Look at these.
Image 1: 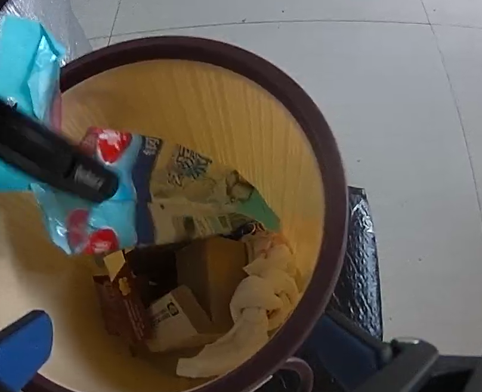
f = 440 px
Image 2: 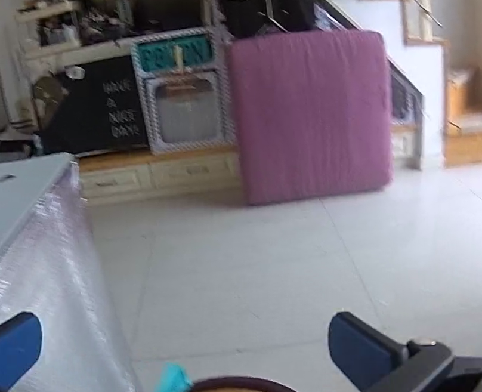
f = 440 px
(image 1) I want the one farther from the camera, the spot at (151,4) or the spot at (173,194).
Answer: The spot at (151,4).
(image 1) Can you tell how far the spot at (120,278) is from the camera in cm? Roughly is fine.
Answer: Roughly 40 cm.
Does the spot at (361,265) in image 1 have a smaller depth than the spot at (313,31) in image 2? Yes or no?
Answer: Yes.
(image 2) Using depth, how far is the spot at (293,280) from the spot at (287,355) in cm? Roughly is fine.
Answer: Roughly 37 cm.
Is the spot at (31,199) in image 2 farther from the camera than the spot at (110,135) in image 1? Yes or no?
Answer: Yes.
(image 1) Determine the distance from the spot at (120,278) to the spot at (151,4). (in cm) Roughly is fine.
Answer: Roughly 90 cm.
